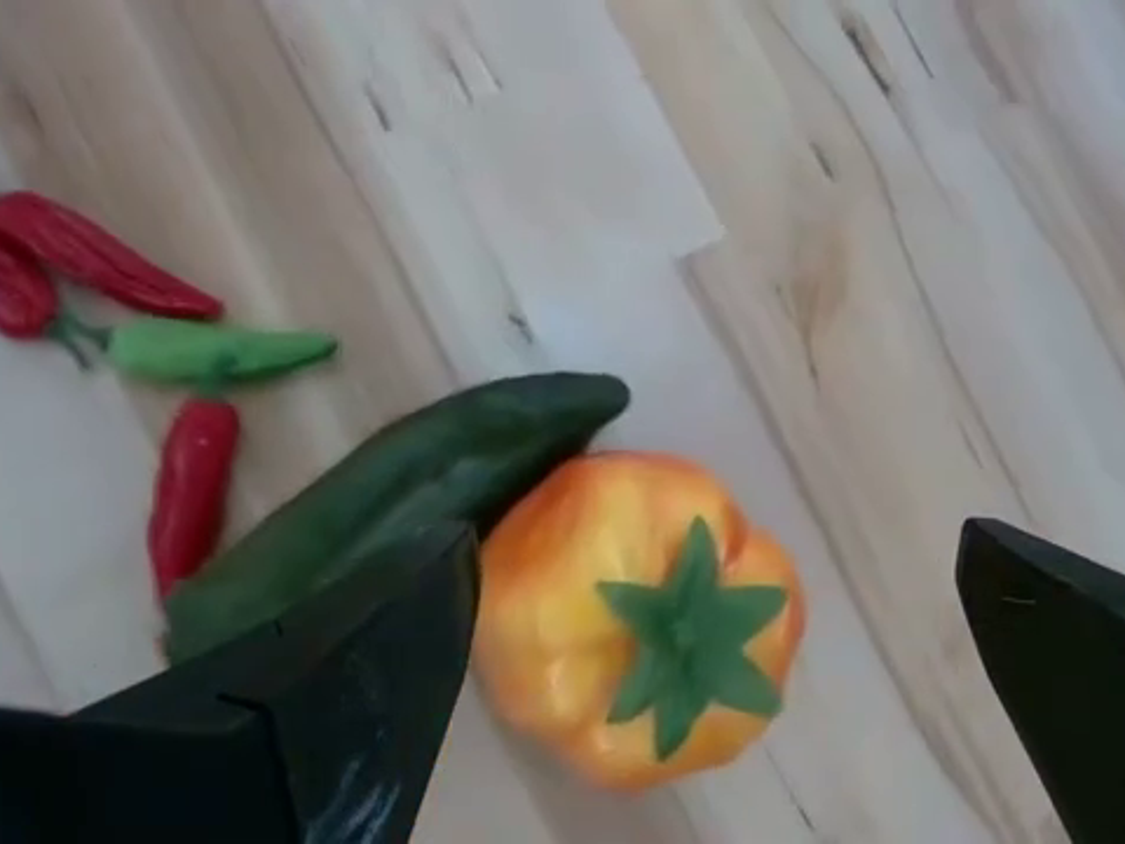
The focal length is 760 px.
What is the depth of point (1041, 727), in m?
0.087
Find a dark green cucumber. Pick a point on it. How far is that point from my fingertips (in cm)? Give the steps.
Where the fingertips would meet: pixel (728, 556), depth ~ 10.9 cm
Dark green cucumber: pixel (371, 502), depth ~ 18.5 cm
Ahead = object depth - fingertip depth = 18.5 - 10.9 = 7.6 cm
Right of the fingertips ~ -8.0 cm
Down from the fingertips ~ 0.0 cm
Straight-line distance = sqrt(ahead**2 + right**2 + down**2) = sqrt(7.6**2 + (-8.0)**2 + 0.0**2) = 11.0 cm
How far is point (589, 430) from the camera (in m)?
0.206
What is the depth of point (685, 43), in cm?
25.2
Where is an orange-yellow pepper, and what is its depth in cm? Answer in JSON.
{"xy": [641, 620], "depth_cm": 15.9}
